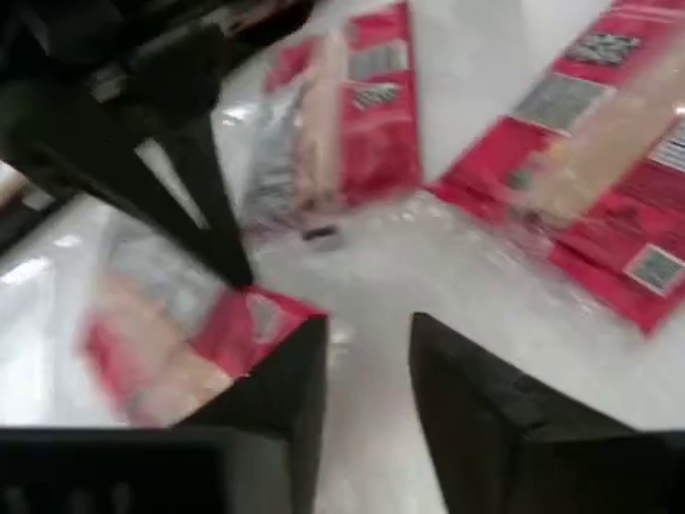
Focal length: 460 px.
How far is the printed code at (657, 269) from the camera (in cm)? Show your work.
Actual size ≈ 1.2 cm
Edges: (646, 287), (668, 253)
Size in pixels = √((668 - 646)² + (287 - 253)²) = 40 px
Distance = focal length · actual size / size in pixels = 460 · 1.2 / 40 = 13.8 cm
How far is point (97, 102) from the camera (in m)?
0.137
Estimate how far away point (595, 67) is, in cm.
18.7
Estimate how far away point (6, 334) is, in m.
0.328
